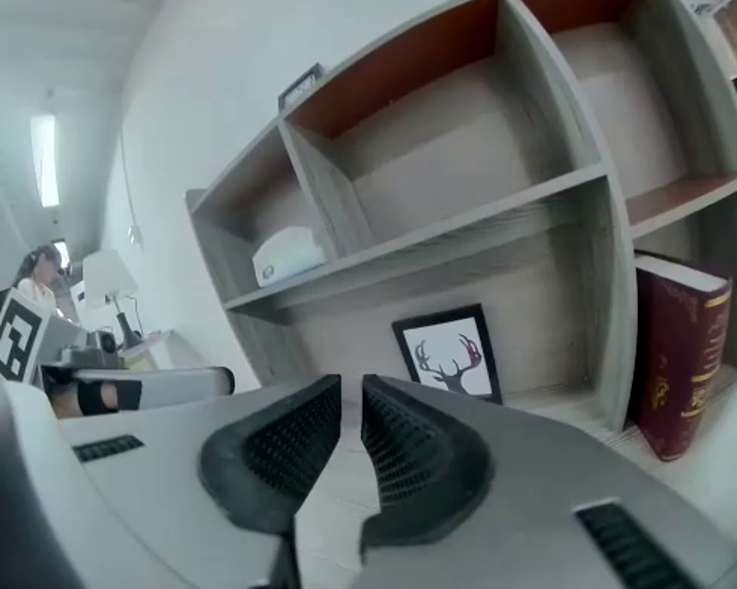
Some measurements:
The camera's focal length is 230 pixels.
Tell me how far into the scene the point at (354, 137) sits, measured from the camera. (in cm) 33
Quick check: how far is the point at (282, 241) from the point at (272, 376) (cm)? 33
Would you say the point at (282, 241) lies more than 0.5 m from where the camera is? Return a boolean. false
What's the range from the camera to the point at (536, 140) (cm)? 23
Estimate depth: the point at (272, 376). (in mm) 496
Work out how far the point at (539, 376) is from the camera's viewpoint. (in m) 0.35
